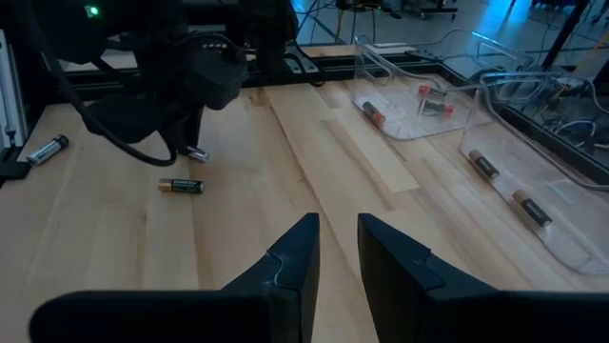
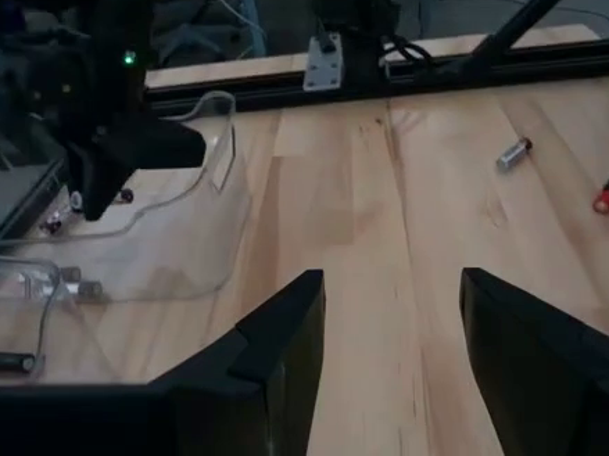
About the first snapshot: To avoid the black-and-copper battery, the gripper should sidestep right.
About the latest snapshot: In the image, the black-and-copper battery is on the right.
